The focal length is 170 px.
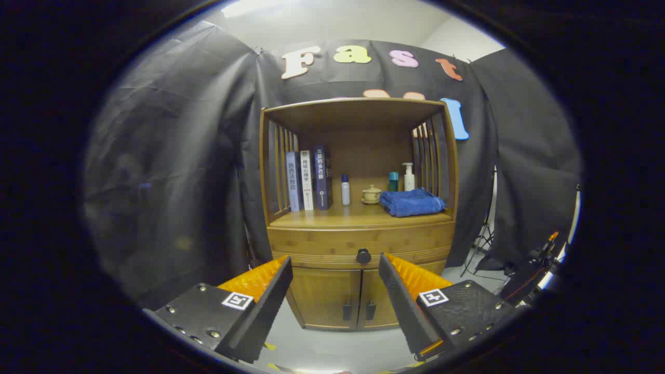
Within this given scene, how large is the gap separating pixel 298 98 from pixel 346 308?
114.0 cm

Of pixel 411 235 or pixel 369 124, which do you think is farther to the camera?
pixel 369 124

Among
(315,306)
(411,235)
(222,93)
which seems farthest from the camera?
(222,93)

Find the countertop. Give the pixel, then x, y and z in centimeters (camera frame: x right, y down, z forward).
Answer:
(311,218), at (-7.4, 8.7, 52.0)

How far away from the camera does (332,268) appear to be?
439 millimetres

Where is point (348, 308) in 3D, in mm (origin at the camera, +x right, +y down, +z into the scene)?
(42, 443, 449)

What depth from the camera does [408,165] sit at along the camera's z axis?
646mm

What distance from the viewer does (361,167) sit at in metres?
0.742

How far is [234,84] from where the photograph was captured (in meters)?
0.594

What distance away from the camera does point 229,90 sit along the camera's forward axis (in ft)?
1.881

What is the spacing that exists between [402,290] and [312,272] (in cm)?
43.3

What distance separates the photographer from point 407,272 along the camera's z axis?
0.103 metres

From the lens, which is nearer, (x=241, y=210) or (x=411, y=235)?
(x=411, y=235)

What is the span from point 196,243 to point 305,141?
716mm

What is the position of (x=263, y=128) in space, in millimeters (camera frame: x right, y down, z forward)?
(-205, -213, 420)

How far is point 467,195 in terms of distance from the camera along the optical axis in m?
0.780

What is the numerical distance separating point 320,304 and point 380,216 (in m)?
0.409

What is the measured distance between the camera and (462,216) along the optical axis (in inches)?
31.71

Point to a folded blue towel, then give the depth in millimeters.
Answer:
(411,202), 462 millimeters
